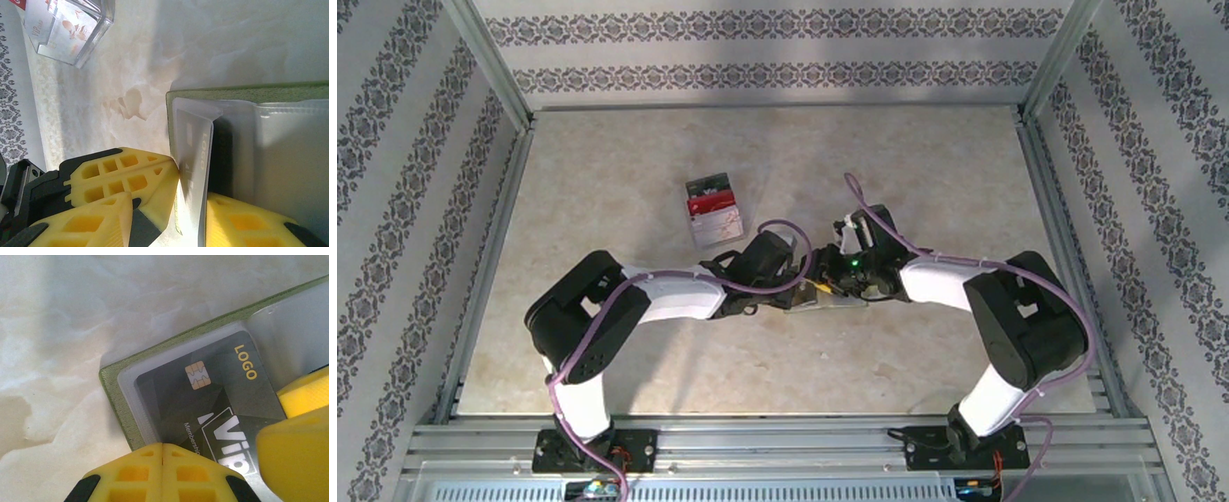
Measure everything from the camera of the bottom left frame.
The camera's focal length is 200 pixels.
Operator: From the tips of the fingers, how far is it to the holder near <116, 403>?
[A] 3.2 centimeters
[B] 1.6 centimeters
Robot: A
